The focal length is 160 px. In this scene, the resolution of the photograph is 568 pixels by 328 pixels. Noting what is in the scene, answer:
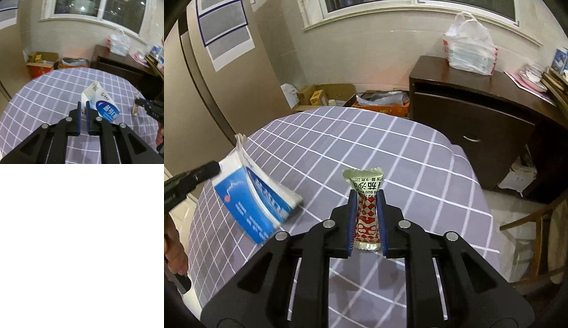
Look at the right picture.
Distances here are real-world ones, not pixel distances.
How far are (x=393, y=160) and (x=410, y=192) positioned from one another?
0.160 feet

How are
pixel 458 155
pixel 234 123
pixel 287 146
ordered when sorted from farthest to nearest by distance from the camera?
pixel 234 123, pixel 287 146, pixel 458 155

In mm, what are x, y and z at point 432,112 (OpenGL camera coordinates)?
(257, 172, -565)

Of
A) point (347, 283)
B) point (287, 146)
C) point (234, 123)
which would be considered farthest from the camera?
point (234, 123)

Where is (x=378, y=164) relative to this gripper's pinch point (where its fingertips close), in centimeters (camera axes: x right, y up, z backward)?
(1.4, 2.5, -6.4)

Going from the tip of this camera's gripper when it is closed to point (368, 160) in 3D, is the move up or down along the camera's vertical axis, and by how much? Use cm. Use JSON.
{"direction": "up", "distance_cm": 3.0}

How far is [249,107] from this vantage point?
2.310ft

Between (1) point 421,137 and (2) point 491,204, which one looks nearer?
(1) point 421,137

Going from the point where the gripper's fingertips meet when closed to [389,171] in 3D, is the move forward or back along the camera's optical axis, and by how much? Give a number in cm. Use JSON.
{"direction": "forward", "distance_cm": 5.5}

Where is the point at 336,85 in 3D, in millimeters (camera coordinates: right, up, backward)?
(-245, 576, -1170)

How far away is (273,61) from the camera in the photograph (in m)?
1.180

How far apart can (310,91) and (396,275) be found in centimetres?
133.5

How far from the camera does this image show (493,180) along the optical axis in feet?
2.180

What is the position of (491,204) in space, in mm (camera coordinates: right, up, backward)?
(790, -308, -714)

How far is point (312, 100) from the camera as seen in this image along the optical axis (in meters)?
1.122

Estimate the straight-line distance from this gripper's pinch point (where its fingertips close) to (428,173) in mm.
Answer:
85

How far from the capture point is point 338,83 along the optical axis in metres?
1.160

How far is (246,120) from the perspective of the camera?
712 mm

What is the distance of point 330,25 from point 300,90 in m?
0.604

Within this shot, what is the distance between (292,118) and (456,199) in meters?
0.337

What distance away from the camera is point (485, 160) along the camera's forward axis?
1.986ft

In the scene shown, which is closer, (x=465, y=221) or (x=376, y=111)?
(x=465, y=221)

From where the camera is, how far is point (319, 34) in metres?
0.850

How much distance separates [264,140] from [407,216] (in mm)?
306

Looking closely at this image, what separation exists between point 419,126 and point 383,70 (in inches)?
34.63

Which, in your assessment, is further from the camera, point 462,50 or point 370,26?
point 370,26

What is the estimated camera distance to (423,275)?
0.143 ft
